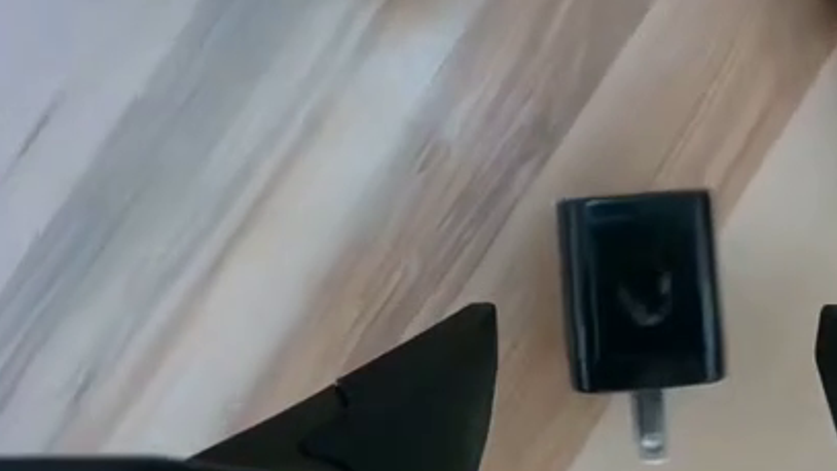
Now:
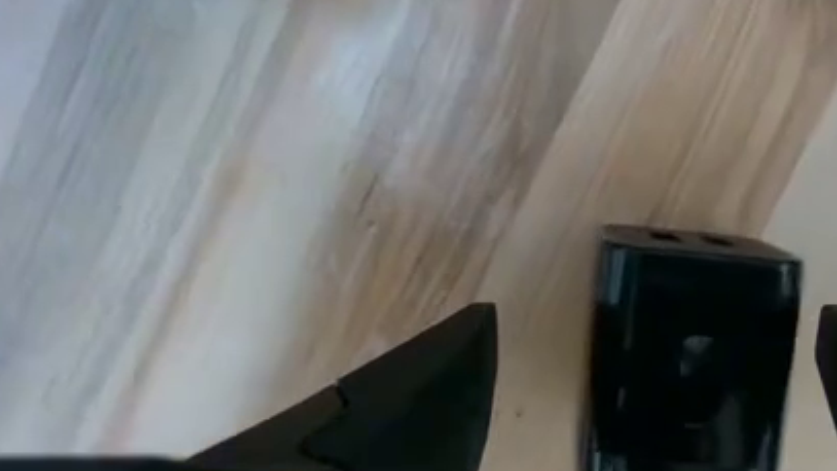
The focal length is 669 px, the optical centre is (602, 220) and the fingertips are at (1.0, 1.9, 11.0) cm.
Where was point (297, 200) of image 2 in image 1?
[366, 145]
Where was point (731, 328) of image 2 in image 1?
[665, 246]
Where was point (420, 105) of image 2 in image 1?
[473, 85]
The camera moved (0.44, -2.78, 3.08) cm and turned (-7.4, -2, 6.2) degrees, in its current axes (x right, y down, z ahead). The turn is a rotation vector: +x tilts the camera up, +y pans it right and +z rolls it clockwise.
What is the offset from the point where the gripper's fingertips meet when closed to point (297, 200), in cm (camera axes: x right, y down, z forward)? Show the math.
Same point in image 1: (366, 145)
Lens distortion: small
Without the rotation = (366, 145) rotated by (7.4, 2, -6.2) degrees = (376, 83)
Parallax in y = 83 − 200 = -117 px
Pixels from centre = 83 − 220 = -137 px
Depth = (focal length × move down − pixels from centre × move ahead) / parallax = (669 × (-2.78) − (-137) × 3.08) / (-117) = (-1859.82 − (-421.96)) / (-117) = -1437.86 / (-117) = 12.3 cm
Right of the camera = (x − centre x) × depth / focal length = (297 − 602) × 12.3 / 669 = -5.6 cm
Down from the camera = (y − centre y) × depth / focal length = (200 − 220) × 12.3 / 669 = -0.4 cm
Offset = (right, down, depth) − fingertips = (-5.6, -0.4, 12.3) − (1.0, 1.9, 11.0) = (-6.6, -2.3, 1.3) cm
Between the fingers? no
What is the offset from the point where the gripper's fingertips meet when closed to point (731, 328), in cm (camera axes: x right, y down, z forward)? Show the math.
Same point in image 1: (665, 246)
Lens distortion: small
Without the rotation = (665, 246) rotated by (7.4, 2, -6.2) degrees = (687, 151)
Parallax in y = 151 − 328 = -177 px
Pixels from centre = 151 − 220 = -69 px
Depth = (focal length × move down − pixels from centre × move ahead) / parallax = (669 × (-2.78) − (-69) × 3.08) / (-177) = (-1859.82 − (-212.52)) / (-177) = -1647.3 / (-177) = 9.3 cm
Right of the camera = (x − centre x) × depth / focal length = (731 − 602) × 9.3 / 669 = 1.8 cm
Down from the camera = (y − centre y) × depth / focal length = (328 − 220) × 9.3 / 669 = 1.5 cm
Offset = (right, down, depth) − fingertips = (1.8, 1.5, 9.3) − (1.0, 1.9, 11.0) = (0.8, -0.4, -1.7) cm
Between the fingers? yes
